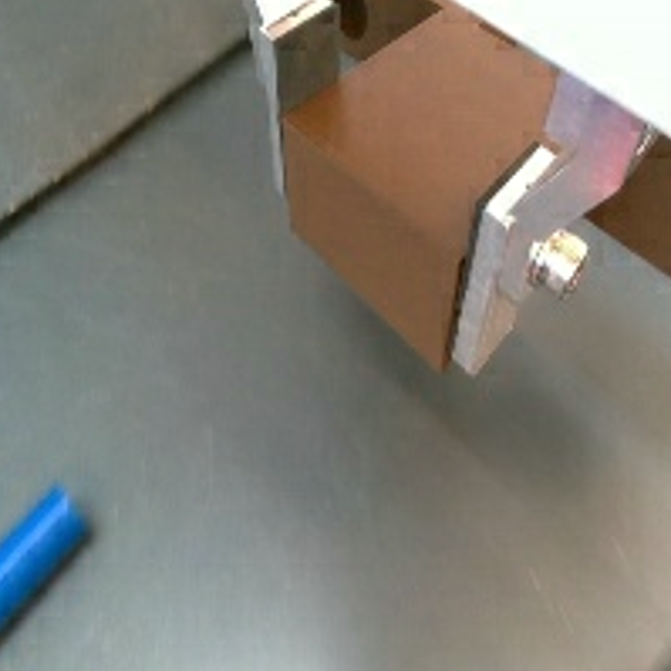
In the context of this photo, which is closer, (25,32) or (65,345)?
(65,345)

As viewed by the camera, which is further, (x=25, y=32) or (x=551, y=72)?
(x=25, y=32)

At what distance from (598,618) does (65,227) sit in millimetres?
245

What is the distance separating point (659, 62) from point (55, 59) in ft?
0.85

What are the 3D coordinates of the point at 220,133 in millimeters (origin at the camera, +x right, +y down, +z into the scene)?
(-59, -78, 274)

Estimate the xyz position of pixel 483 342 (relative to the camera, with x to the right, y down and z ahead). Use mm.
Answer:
(37, 1, 131)

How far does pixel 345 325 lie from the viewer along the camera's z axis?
0.22 meters

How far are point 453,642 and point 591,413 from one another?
86 mm

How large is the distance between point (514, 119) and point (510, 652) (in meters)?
0.12

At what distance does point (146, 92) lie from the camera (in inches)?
10.71

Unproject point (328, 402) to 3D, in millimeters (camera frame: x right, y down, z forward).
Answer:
(-2, 19, 199)

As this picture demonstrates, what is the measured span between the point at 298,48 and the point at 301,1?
0.01 metres

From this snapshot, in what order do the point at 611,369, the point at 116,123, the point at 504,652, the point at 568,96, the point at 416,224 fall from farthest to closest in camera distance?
the point at 116,123
the point at 611,369
the point at 504,652
the point at 416,224
the point at 568,96

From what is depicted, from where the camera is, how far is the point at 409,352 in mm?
209

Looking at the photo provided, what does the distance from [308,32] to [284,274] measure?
9.4 cm

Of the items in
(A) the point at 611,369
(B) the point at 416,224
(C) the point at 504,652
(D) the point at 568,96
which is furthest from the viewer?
(A) the point at 611,369

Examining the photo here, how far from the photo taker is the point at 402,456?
18.8 cm

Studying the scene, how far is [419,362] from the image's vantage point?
207mm

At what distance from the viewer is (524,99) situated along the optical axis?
0.511 feet

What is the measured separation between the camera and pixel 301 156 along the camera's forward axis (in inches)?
6.00

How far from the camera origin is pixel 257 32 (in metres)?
0.14

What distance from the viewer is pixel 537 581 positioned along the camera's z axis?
6.57 inches

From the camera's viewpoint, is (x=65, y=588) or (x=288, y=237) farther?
(x=288, y=237)
